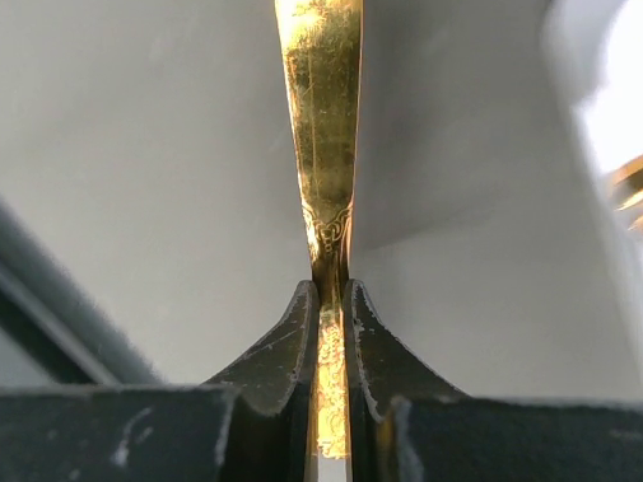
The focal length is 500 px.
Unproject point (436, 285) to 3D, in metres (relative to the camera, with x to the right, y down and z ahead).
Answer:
(0.039, 0.015, 0.169)

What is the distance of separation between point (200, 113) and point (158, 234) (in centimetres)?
4.6

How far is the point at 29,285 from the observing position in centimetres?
19.2

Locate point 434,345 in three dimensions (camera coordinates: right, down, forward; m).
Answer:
(0.042, 0.038, 0.183)

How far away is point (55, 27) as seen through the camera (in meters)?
0.135

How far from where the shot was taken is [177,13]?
131 mm

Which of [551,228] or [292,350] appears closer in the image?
[292,350]

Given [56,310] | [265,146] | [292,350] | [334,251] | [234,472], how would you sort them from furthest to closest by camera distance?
1. [56,310]
2. [265,146]
3. [334,251]
4. [292,350]
5. [234,472]

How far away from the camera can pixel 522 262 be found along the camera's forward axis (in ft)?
0.530

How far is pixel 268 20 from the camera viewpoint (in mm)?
130

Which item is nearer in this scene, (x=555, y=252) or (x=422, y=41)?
(x=422, y=41)

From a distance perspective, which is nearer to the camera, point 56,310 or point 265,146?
point 265,146

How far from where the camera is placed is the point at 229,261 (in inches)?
6.73

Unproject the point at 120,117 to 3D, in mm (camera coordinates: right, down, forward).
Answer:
(-59, -36, 147)

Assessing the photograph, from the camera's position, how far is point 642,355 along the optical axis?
0.176m

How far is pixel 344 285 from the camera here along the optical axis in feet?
0.442

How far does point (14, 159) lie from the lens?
0.157 m

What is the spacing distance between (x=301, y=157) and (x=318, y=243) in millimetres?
23

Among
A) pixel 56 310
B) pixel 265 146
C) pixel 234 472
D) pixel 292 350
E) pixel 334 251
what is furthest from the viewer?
pixel 56 310

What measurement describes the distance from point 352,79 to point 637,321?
0.443ft

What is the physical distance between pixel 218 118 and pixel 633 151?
120 millimetres

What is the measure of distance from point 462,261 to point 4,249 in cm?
16.1

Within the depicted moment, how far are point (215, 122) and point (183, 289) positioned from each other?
0.064 meters
